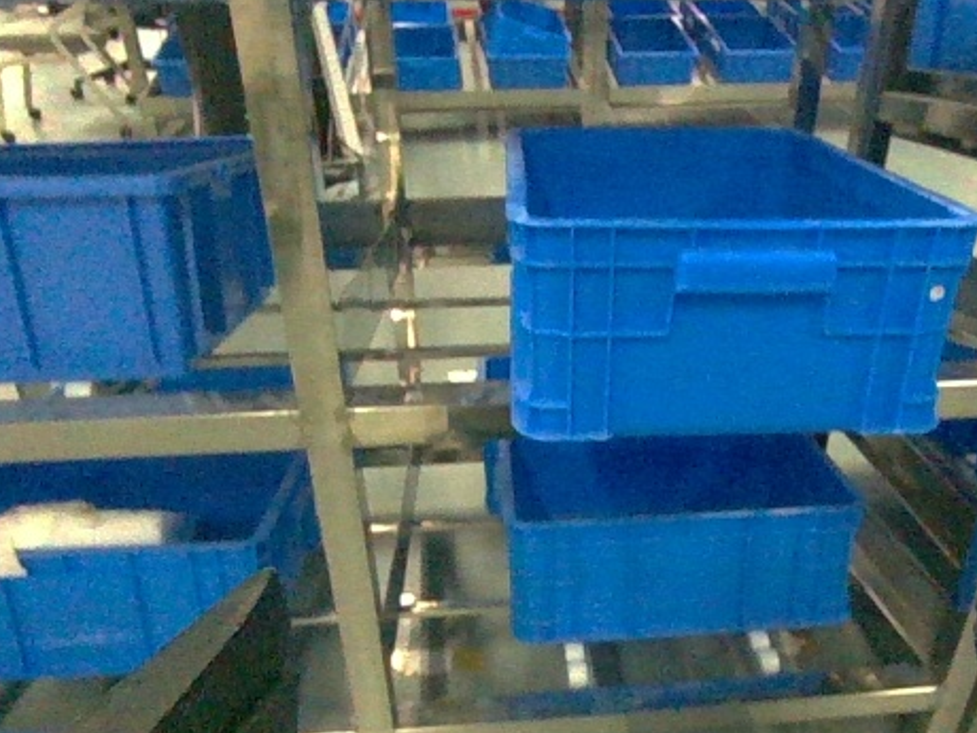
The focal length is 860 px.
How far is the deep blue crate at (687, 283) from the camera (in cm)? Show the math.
True size ≈ 30.7 cm
Endpoints: (512, 283), (958, 283)
Apparent size = 958 - 512 = 446 px
Distance from the camera = focal length × true size / apparent size = 860 × 30.7 / 446 = 59.2 cm
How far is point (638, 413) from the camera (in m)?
0.608
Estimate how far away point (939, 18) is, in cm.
130.4
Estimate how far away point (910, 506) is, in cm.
133.9
